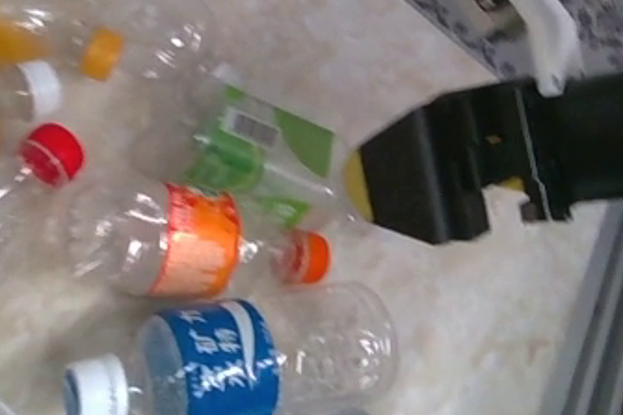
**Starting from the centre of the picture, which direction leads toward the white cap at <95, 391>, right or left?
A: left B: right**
A

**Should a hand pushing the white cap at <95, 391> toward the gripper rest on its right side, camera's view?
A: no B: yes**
A

